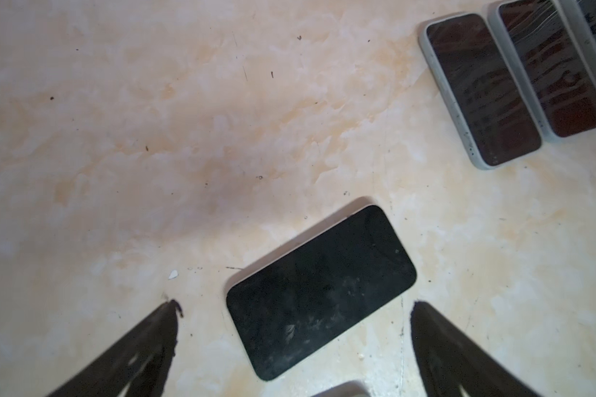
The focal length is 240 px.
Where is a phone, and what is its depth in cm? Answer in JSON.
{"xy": [336, 278], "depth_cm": 19.6}
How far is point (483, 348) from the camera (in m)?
0.203
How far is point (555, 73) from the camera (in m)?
0.250
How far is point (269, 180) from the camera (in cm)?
21.5
